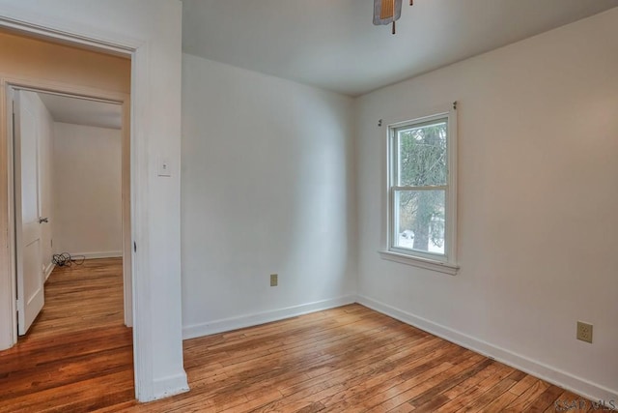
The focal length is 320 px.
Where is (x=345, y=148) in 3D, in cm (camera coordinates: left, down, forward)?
(-42, -67, 366)

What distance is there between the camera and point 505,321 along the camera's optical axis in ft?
7.91

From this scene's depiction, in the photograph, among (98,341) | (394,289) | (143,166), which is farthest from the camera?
(394,289)

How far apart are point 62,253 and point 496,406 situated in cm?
680

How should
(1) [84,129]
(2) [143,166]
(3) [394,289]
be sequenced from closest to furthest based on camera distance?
1. (2) [143,166]
2. (3) [394,289]
3. (1) [84,129]

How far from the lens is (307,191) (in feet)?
11.1

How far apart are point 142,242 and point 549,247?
8.75 ft

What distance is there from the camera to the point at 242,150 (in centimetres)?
297

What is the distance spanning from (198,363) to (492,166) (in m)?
2.69

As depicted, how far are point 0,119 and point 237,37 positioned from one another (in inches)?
74.8

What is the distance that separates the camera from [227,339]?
273cm

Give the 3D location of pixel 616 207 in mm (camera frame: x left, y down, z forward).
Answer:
(-1858, 6, 1912)

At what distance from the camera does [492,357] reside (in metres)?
2.45

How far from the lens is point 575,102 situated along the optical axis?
2.06 metres

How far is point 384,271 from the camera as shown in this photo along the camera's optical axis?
3.41m

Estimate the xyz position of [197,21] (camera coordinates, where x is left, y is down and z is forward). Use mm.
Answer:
(751, -1243, 2133)

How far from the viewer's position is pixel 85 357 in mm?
2391

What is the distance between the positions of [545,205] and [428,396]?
1510 mm

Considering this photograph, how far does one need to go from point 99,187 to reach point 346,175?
508cm

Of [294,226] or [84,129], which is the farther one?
[84,129]

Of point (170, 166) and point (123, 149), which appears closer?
point (170, 166)

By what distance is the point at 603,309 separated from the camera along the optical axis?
6.44 ft

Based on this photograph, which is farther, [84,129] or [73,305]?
[84,129]
